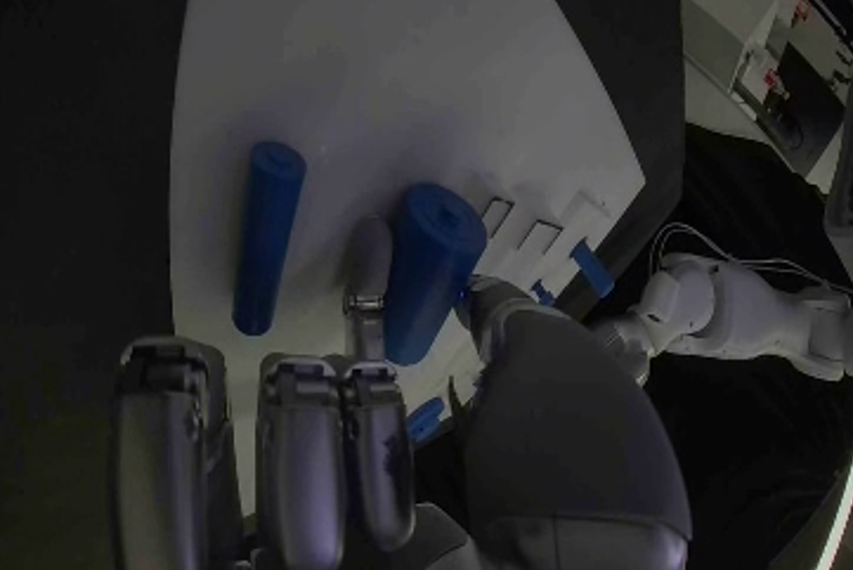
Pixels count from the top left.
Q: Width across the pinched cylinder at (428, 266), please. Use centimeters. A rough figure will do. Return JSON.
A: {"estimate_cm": 3}
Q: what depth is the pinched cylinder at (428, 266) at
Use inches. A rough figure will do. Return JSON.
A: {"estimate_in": 4}
